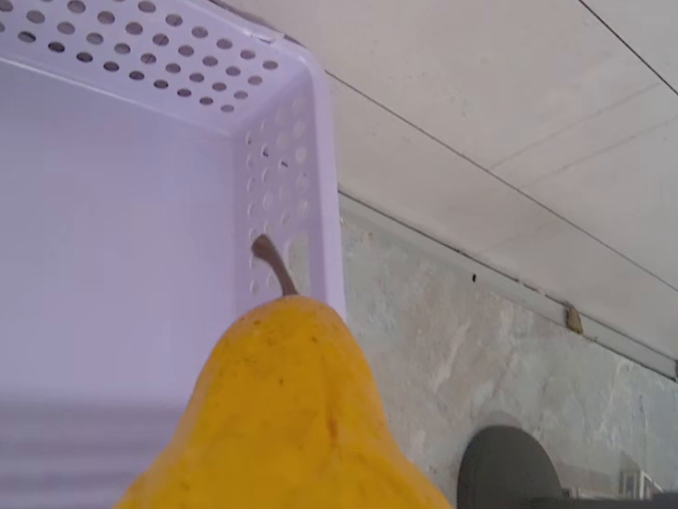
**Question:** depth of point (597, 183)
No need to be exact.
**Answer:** 46 cm

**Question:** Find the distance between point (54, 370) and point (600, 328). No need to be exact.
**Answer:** 54 cm

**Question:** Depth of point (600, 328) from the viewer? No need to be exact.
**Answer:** 65 cm

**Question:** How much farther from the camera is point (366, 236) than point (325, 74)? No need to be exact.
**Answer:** 10 cm

